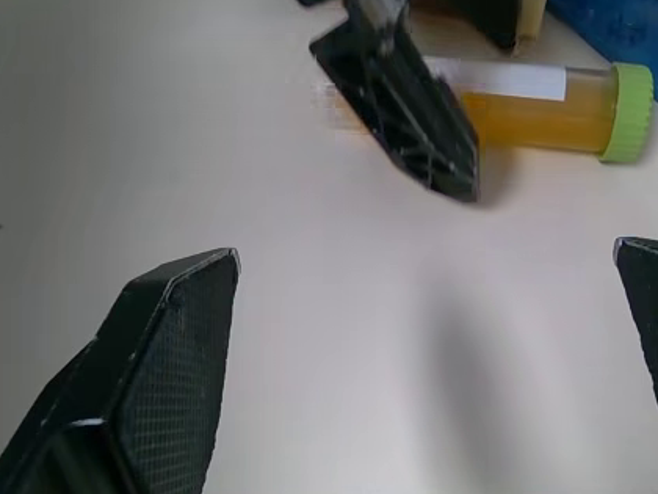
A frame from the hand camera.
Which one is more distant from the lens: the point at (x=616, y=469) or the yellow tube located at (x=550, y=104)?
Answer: The yellow tube located at (x=550, y=104)
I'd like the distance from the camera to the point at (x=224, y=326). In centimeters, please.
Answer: 9.8 cm
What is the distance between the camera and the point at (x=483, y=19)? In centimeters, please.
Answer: 22.9 cm
